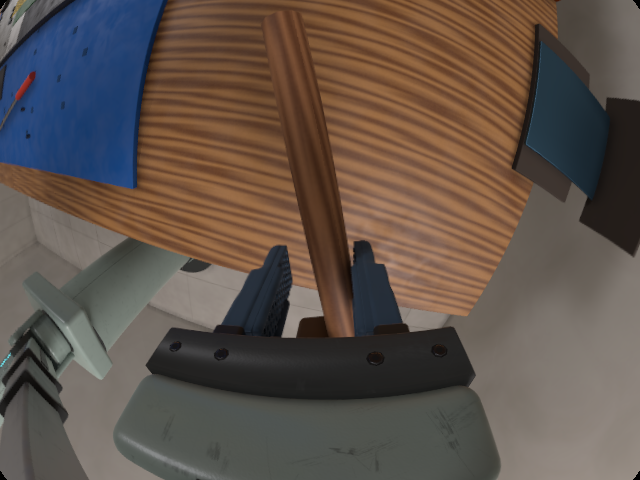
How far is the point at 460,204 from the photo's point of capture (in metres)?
0.280

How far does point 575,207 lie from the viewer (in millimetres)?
531

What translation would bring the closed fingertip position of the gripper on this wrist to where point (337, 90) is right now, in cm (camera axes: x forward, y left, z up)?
(8.1, -1.9, 18.5)

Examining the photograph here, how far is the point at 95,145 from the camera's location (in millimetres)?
253

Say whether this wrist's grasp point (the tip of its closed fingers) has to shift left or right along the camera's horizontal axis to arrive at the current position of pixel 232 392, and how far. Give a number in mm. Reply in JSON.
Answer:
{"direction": "left", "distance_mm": 23}

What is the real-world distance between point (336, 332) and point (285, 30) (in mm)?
166

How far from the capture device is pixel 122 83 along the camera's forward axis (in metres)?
0.213

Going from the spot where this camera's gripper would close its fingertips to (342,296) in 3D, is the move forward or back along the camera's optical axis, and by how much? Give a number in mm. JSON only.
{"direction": "back", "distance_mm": 26}

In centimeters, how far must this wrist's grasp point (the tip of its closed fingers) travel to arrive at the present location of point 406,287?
23.5

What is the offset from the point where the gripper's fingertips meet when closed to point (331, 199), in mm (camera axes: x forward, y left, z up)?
(-44, -4, 33)

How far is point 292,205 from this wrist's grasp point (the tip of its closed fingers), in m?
0.160

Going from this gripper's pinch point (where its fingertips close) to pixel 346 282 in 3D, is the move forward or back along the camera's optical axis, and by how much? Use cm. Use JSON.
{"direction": "back", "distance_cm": 2.8}

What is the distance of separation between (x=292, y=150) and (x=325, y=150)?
0.015 metres

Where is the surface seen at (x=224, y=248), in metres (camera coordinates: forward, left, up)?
(0.331, 0.140, -0.013)

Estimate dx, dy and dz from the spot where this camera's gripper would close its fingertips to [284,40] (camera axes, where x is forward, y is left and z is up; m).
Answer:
(-0.072, 0.017, 0.105)

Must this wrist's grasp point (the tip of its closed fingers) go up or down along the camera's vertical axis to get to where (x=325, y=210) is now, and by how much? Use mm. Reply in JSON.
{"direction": "up", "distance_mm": 28}

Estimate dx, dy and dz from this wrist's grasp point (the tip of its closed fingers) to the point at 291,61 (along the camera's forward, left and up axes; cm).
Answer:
(-6.8, 1.4, 9.4)

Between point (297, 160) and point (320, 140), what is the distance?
1.4cm

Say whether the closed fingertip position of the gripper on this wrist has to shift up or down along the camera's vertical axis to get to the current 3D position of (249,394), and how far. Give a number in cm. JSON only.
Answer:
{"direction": "down", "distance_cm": 2.5}

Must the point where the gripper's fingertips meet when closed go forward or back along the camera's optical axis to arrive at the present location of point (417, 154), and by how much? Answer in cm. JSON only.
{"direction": "forward", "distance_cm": 10.6}
